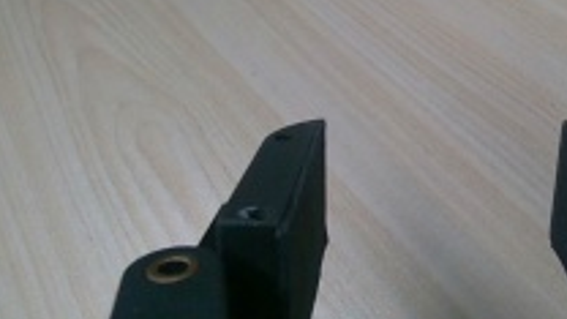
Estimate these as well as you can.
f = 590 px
Depth to the spot at column 399, row 132, please. (in metres) Tell me briefly.

Approximately 0.165 m.

Estimate, in the real 3D scene, the distance from the spot at column 252, row 91 to the spot at column 481, row 44. (in metres) Answer in a sentence.

They're about 0.073 m apart.

I need to know which is nearer the camera, the spot at column 353, row 301 or the spot at column 252, row 91. Answer in a sentence.

The spot at column 353, row 301 is nearer.

How far are the spot at column 388, row 6 and the spot at column 423, row 295 from each other? (in metres) Tell me briefly.

roughly 0.095 m

Along the viewing direction, how far away is the spot at column 143, row 173? (in metres) Tell me briefly.

Somewhere near 0.193 m.

Which one is more distant from the lens: the spot at column 388, row 6 or the spot at column 423, row 295? Answer in a sentence.

I think the spot at column 388, row 6.

